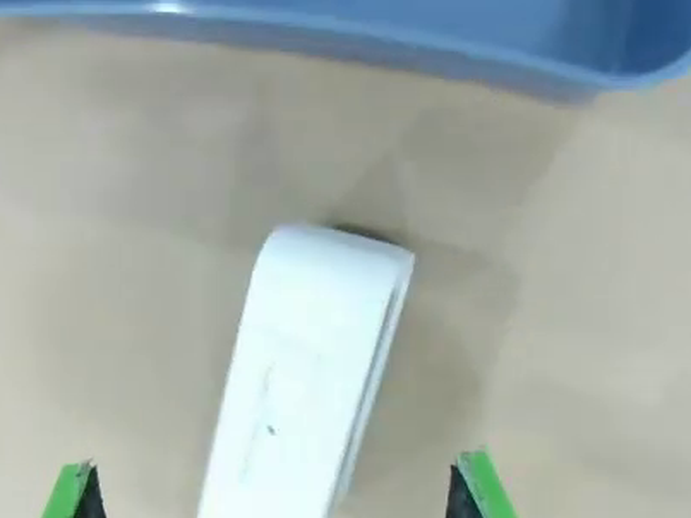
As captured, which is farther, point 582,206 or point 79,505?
point 582,206

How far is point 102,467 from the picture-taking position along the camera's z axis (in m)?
0.309

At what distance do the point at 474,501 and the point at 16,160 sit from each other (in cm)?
28.7

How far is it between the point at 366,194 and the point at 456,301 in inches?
2.36

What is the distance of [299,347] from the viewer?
206mm

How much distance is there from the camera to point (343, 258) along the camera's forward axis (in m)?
0.208

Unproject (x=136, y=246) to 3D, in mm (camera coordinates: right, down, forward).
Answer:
(-101, -7, 289)

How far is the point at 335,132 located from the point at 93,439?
8.08 inches

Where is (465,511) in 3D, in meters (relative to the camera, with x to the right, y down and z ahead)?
(0.027, 0.053, 0.124)

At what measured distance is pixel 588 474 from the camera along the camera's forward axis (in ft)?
0.865

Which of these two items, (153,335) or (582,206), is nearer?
(582,206)

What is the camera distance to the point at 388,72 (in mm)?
260

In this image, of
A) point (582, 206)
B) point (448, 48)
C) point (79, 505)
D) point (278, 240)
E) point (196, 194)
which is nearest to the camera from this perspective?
point (79, 505)

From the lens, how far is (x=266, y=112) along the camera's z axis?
10.65 inches

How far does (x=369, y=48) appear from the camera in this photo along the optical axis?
0.205m

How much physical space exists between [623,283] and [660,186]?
45 millimetres

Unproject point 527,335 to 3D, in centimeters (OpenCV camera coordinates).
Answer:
(7.9, 3.2, 26.2)

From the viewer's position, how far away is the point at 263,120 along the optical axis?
27.2cm

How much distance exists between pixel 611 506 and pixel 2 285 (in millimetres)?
337

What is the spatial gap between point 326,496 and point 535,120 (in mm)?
172

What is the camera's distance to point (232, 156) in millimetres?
275

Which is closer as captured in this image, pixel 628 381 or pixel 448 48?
pixel 448 48

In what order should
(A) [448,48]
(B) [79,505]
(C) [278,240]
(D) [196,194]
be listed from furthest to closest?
(D) [196,194]
(C) [278,240]
(A) [448,48]
(B) [79,505]
